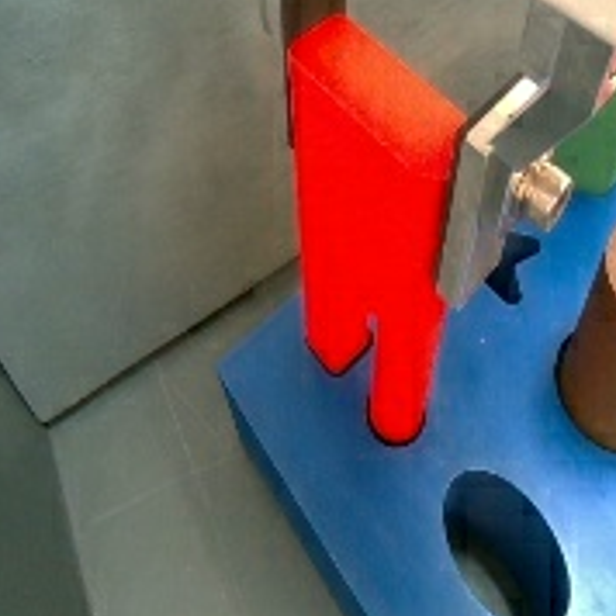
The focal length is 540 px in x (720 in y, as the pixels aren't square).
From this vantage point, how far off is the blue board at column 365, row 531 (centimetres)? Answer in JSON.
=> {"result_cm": 18.1}
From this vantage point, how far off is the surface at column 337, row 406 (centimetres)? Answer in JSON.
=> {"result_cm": 20.4}
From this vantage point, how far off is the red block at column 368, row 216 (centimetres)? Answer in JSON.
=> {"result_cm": 13.9}
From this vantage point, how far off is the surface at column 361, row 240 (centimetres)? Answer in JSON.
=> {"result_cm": 14.7}
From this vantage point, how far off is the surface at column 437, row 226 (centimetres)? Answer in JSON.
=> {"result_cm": 12.5}
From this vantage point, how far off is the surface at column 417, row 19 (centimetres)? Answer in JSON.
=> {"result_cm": 30.7}
